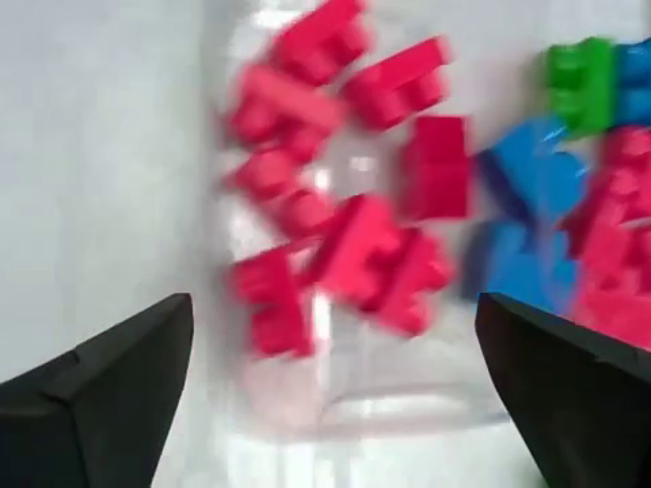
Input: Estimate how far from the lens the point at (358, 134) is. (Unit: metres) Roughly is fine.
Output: Approximately 0.30 m.
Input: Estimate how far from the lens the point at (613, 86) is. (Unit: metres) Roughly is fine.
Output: Approximately 0.33 m.
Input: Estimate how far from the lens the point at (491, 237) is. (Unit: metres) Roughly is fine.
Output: Approximately 0.30 m.
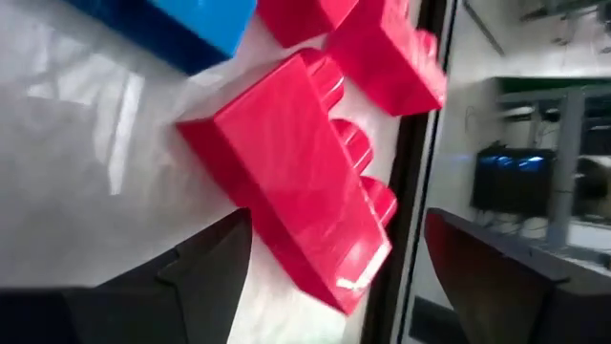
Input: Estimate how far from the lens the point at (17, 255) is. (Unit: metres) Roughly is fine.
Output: Approximately 0.09 m.
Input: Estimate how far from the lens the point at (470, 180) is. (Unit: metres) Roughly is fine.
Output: Approximately 2.49 m.
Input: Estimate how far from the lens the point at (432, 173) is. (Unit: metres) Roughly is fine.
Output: Approximately 0.20 m.
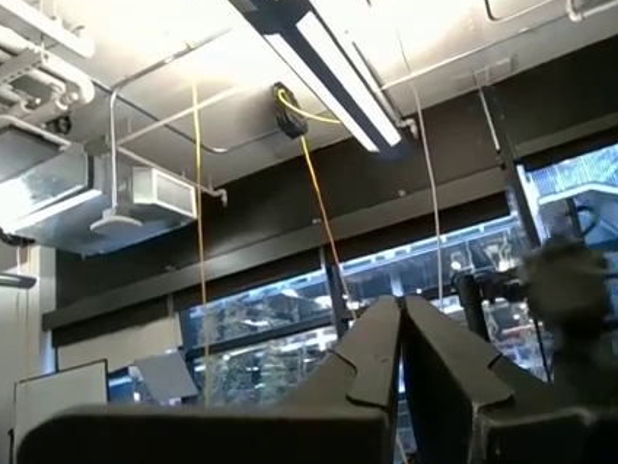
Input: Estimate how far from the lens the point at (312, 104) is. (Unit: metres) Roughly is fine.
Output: Approximately 2.96 m.
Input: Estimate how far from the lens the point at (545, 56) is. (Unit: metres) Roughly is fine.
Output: Approximately 2.74 m.
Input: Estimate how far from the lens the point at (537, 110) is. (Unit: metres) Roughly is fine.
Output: Approximately 2.77 m.
